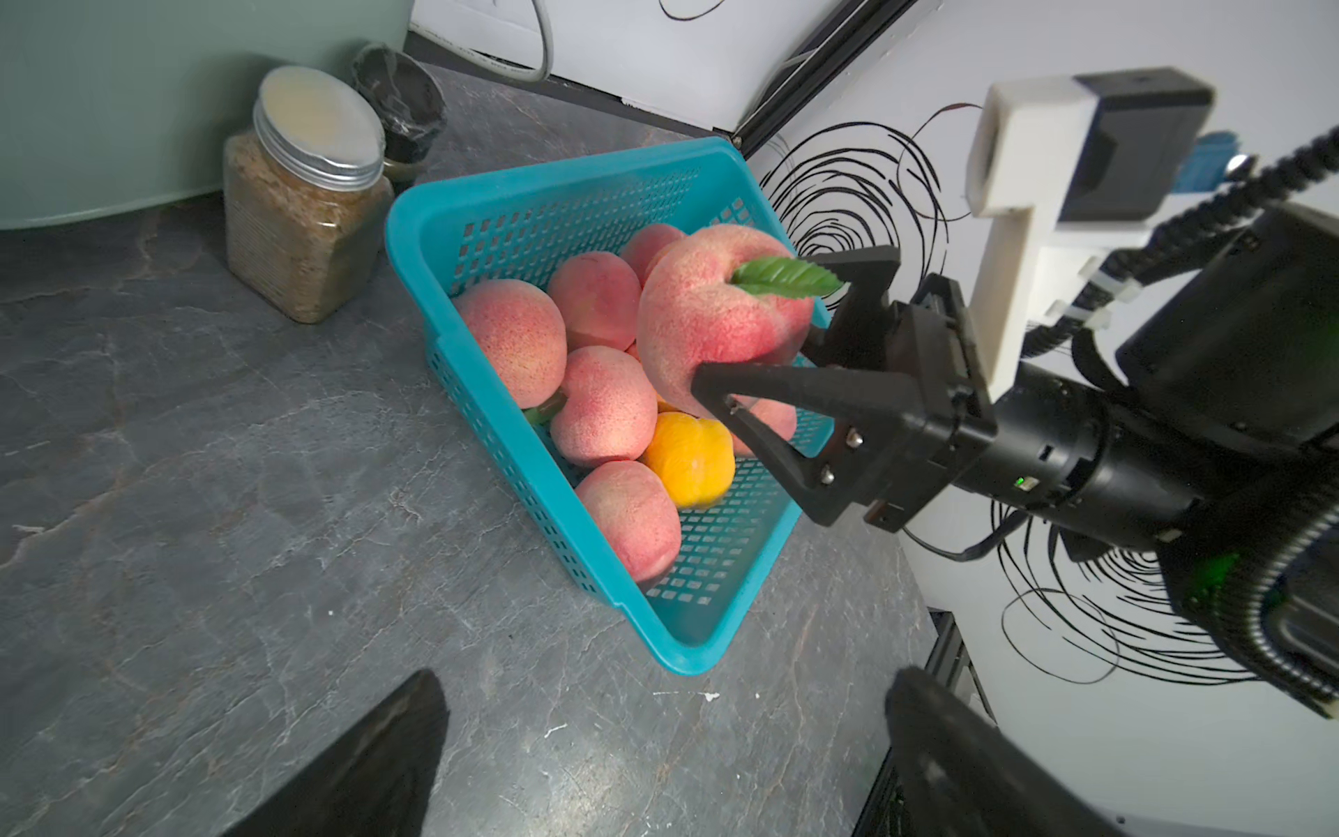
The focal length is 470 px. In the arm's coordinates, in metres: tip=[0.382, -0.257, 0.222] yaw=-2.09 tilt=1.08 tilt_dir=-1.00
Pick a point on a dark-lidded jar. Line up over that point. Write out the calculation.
Dark-lidded jar: at (399, 102)
Where the gripper would land: (397, 669)
Offset right in the picture ≈ -0.073 m
Offset up in the picture ≈ 0.224 m
Picture right, in the arm's axes = (cos(yaw), sin(yaw)) = (cos(-2.09), sin(-2.09)) = (-0.496, -0.868)
Picture up, in the arm's axes = (-sin(yaw), cos(yaw)) = (0.868, -0.496)
Move = offset right × picture right + offset up × picture up = -0.073 × (-0.496, -0.868) + 0.224 × (0.868, -0.496) = (0.231, -0.048) m
New position = tip + move = (0.382, -0.257) + (0.231, -0.048) = (0.613, -0.305) m
Length of the move = √(0.231² + (-0.048)²) = 0.236 m
Lined up to begin with (within 0.02 m)? 0.236 ≥ 0.02, so no
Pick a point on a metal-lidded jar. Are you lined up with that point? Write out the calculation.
Metal-lidded jar: at (306, 209)
Where the gripper would land: (397, 669)
Offset right in the picture ≈ -0.091 m
Offset up in the picture ≈ 0.165 m
Picture right, in the arm's axes = (cos(yaw), sin(yaw)) = (cos(-2.09), sin(-2.09)) = (-0.496, -0.868)
Picture up, in the arm's axes = (-sin(yaw), cos(yaw)) = (0.868, -0.496)
Move = offset right × picture right + offset up × picture up = -0.091 × (-0.496, -0.868) + 0.165 × (0.868, -0.496) = (0.188, -0.003) m
New position = tip + move = (0.382, -0.257) + (0.188, -0.003) = (0.570, -0.260) m
Length of the move = √(0.188² + (-0.003)²) = 0.188 m
Lined up (within 0.02 m)? 0.188 ≥ 0.02, so no
